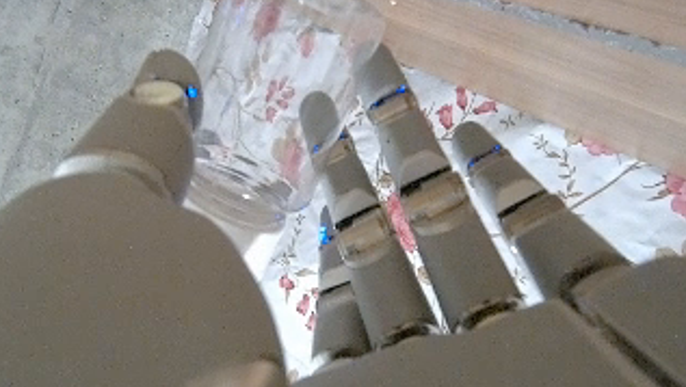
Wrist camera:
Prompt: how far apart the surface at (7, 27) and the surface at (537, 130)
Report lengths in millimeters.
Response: about 729 millimeters

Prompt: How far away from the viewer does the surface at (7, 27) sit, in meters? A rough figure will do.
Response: about 0.69 meters

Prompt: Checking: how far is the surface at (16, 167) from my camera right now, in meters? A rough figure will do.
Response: about 0.77 meters

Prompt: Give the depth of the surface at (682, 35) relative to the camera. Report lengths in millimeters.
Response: about 200 millimeters

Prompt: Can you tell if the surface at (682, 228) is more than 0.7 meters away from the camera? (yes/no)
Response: no

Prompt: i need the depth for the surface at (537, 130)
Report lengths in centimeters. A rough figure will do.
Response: about 51 centimeters

